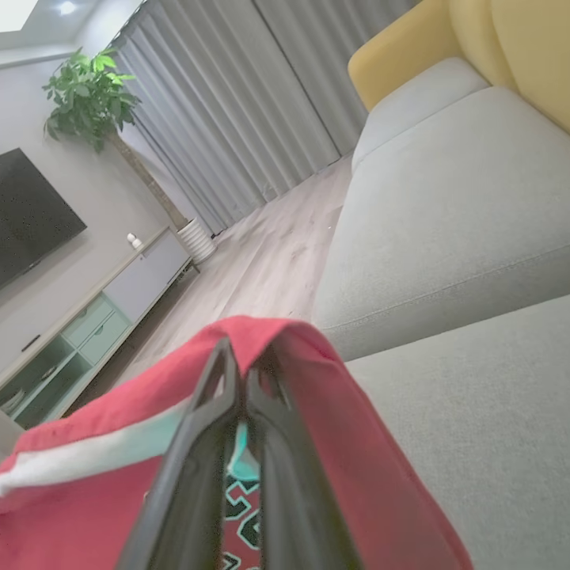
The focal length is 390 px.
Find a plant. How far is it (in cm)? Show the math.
Location: (85, 88)
Edges: (49, 134), (119, 74)
Size in the image = √((119 − 49)² + (134 − 74)²) = 92 px
Actual size ≈ 78.6 cm
Depth = focal length × actual size ÷ size in the image = 390 × 78.6 ÷ 92 = 333.2 cm
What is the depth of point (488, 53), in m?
1.38
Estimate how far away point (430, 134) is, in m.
1.23
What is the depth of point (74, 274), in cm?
291.5
